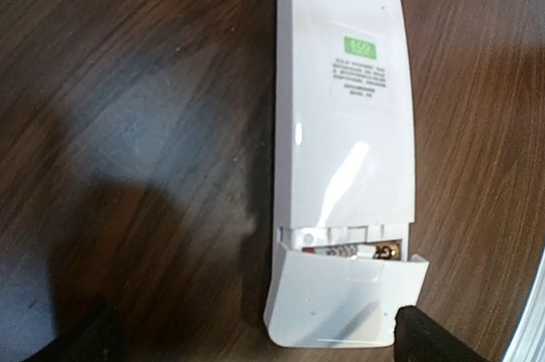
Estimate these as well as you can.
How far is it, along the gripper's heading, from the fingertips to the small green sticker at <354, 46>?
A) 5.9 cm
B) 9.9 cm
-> A
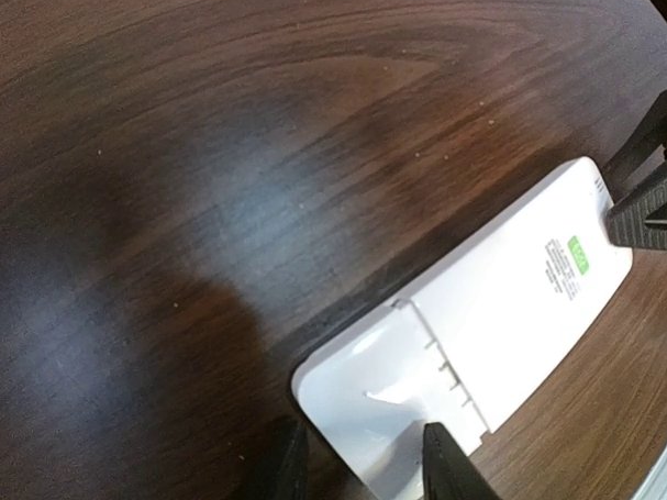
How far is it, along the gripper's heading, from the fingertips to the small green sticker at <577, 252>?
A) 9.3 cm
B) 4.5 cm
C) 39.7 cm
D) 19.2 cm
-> B
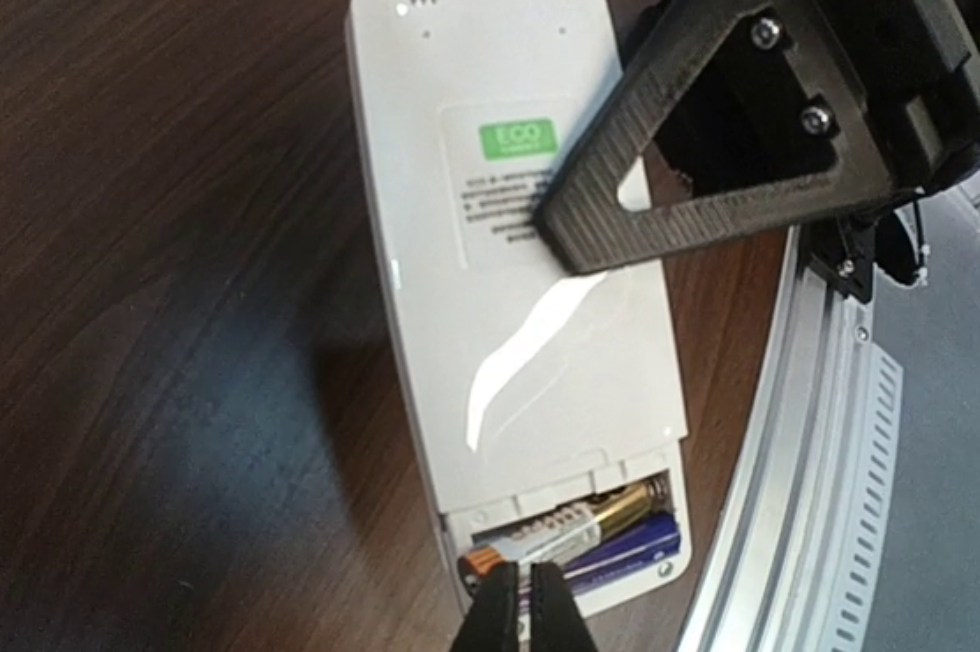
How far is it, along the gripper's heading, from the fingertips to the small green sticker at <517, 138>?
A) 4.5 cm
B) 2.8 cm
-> A
